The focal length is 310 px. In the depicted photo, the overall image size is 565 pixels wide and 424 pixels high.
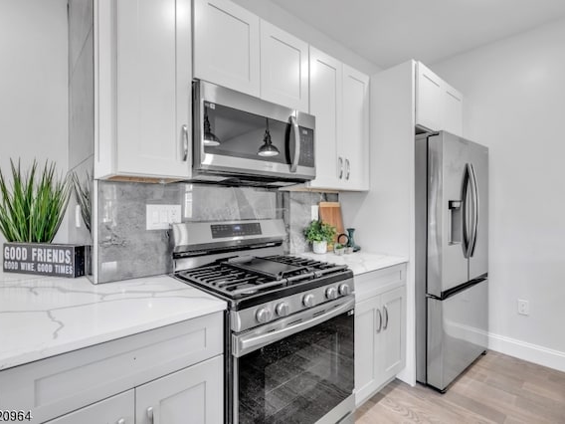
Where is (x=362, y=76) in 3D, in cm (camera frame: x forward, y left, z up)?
(243, -63, 106)

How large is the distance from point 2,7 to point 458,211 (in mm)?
3137

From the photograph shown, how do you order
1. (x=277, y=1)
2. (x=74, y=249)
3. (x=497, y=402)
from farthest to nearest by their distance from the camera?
1. (x=277, y=1)
2. (x=497, y=402)
3. (x=74, y=249)

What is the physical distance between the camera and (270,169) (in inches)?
68.2

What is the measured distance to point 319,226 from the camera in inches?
98.1

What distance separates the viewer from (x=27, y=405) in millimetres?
848

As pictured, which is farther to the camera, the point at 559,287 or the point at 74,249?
the point at 559,287

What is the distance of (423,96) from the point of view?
90.8 inches

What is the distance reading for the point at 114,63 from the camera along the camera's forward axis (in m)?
1.34

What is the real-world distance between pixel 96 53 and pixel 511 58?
3.16 metres

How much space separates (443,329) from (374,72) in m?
2.60

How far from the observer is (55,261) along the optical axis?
1.61 m

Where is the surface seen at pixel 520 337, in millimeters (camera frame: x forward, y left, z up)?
(2585, -2034, -1073)

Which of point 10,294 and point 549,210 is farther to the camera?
point 549,210

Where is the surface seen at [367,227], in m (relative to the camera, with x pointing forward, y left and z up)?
(2.49, -0.69, -0.12)

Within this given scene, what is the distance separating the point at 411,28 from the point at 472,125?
1.07 meters

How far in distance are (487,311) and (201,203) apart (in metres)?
2.65

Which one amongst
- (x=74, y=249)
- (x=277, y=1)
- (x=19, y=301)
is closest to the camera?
(x=19, y=301)

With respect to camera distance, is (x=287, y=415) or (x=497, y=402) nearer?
(x=287, y=415)

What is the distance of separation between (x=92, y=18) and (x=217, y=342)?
5.24 feet

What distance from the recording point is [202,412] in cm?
118

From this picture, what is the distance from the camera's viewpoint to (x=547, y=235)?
8.05ft

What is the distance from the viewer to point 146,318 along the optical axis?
106cm
